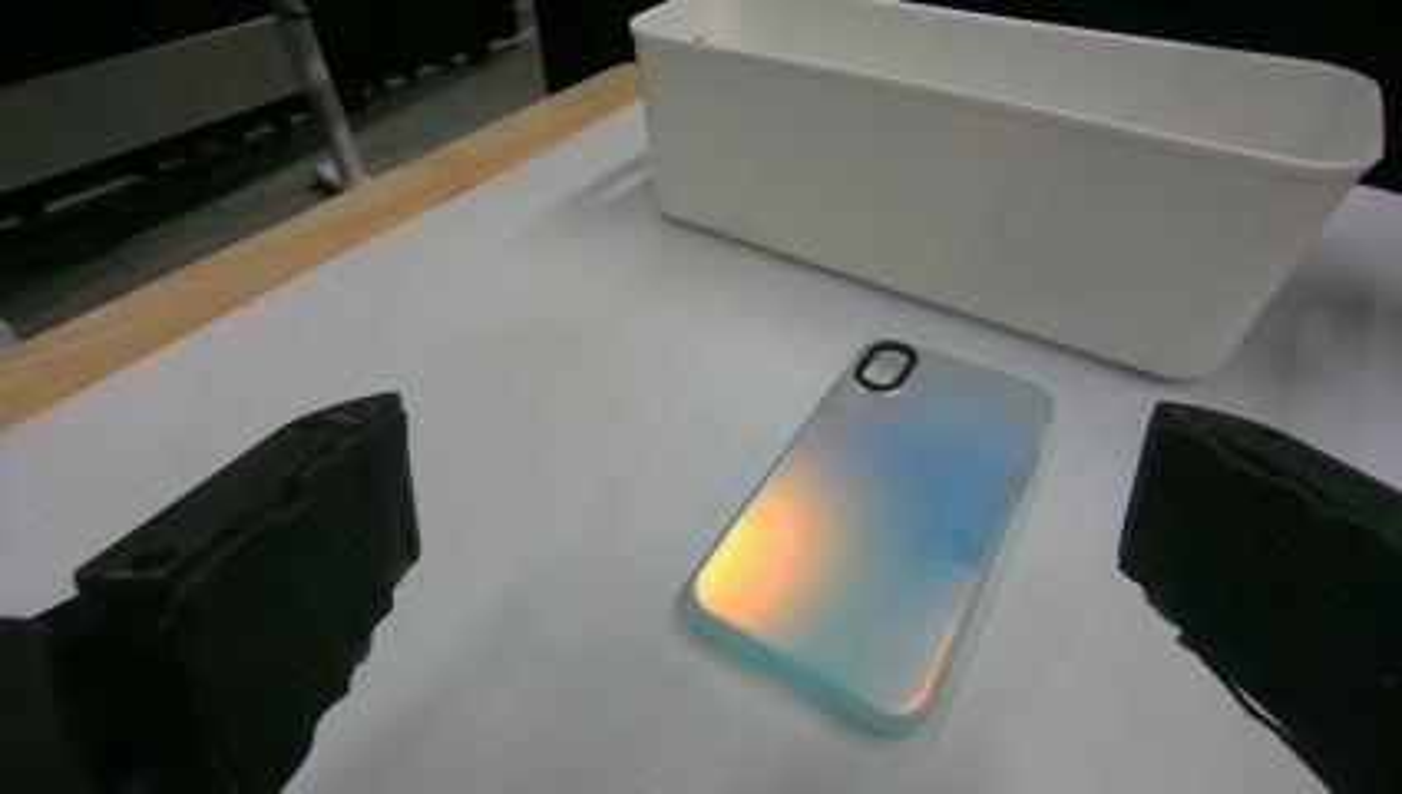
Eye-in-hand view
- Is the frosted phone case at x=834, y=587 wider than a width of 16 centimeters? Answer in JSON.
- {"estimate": false}
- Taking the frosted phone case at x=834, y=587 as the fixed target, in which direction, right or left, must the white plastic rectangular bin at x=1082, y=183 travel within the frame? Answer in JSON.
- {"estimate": "left"}
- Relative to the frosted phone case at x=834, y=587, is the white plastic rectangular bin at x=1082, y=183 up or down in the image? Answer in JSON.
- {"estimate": "up"}
